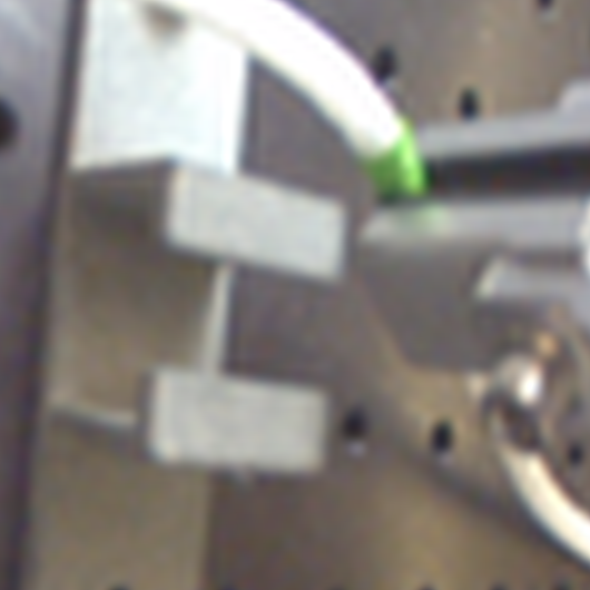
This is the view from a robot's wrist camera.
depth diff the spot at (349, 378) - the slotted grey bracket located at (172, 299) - 3.1 cm.
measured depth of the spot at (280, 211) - 13.6 cm.
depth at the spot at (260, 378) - 17.1 cm.
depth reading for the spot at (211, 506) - 16.5 cm.
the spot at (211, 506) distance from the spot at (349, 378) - 3.3 cm.
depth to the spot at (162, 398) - 12.4 cm.
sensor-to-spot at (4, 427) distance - 14.0 cm.
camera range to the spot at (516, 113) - 21.7 cm.
